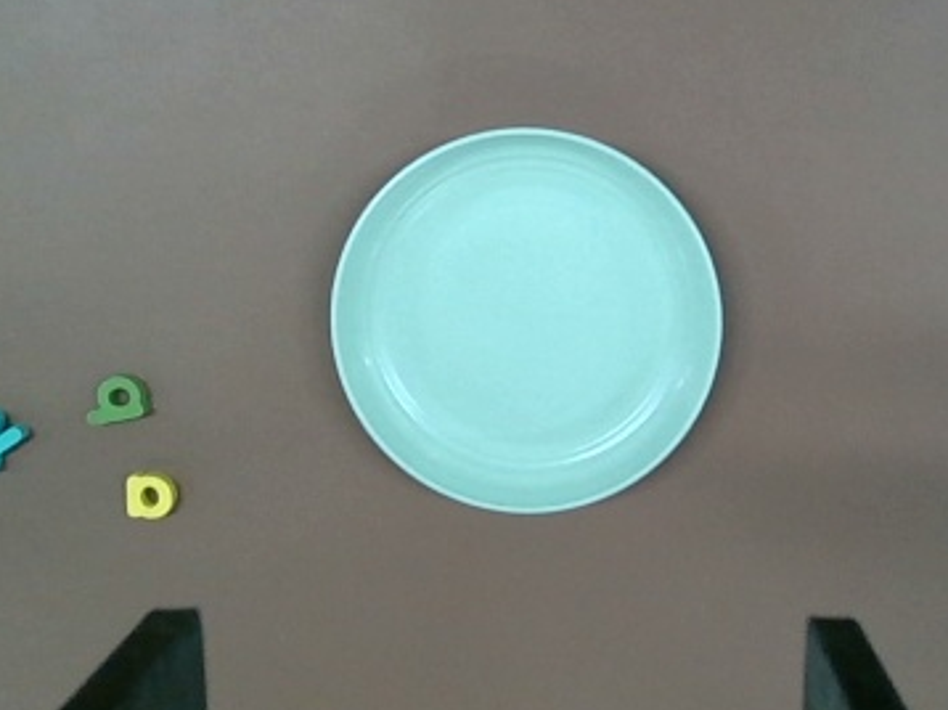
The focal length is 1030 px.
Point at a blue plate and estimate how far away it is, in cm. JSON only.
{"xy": [525, 287], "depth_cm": 53.6}
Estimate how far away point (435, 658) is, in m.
0.573
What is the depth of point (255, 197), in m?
0.539
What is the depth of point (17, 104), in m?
0.535
